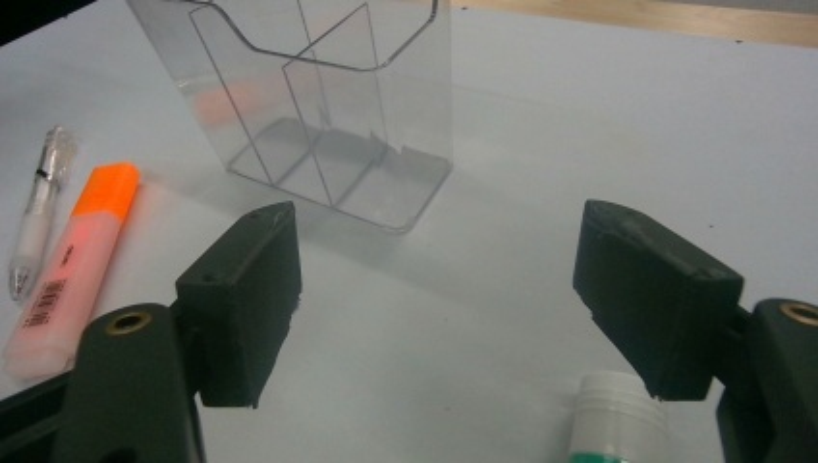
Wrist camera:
**Tell me the width of the highlighter in the real world. Use cm.**
2.4 cm

**Distance, the organizer located at [319, 107] to the highlighter located at [78, 261]? Use cm.**
13.9 cm

**Which is farther out, the highlighter or the organizer?**
the highlighter

**Along its longest axis, how long is the highlighter? Use cm.**
12.0 cm

